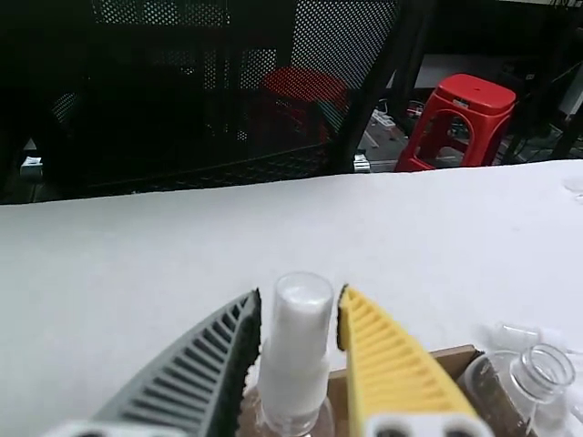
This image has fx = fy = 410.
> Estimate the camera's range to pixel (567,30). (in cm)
164.3 cm.
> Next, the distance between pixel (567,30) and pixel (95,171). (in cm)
189.5 cm.
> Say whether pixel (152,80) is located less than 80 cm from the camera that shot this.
Yes.
